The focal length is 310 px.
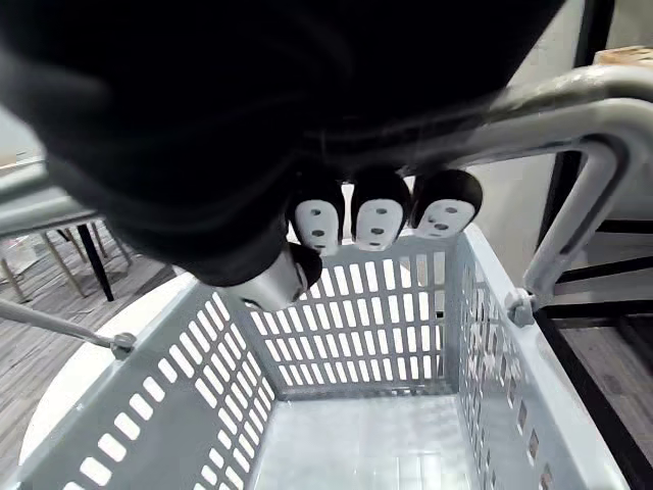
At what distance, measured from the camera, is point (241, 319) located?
0.315 meters

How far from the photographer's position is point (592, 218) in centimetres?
8.6

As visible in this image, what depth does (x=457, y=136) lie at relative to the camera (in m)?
0.061

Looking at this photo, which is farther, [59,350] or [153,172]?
[59,350]

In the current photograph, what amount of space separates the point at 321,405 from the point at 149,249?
1.087 ft

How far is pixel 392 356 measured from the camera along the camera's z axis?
328 mm

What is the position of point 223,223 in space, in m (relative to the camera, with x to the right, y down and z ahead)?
(-0.019, -0.007, 0.063)

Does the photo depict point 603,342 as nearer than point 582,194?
No

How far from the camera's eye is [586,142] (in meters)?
0.060

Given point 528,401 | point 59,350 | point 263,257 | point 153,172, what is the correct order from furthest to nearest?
1. point 59,350
2. point 528,401
3. point 263,257
4. point 153,172

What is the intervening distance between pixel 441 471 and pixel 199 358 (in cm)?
24.0

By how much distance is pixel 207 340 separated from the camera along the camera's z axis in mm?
270

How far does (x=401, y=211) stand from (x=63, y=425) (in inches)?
7.76

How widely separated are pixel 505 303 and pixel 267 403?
28.3 cm

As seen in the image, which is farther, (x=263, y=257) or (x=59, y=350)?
(x=59, y=350)

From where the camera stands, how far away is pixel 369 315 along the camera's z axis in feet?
0.991

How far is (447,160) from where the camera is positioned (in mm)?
66

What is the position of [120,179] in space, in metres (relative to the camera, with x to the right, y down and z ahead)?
(-0.034, -0.013, 0.052)

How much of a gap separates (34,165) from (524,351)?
168 mm

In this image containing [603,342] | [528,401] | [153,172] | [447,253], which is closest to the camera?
[153,172]

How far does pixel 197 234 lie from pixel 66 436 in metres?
0.164

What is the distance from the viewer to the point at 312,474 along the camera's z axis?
0.300 meters

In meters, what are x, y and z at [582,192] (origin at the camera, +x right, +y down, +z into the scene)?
(0.069, -0.017, 0.080)
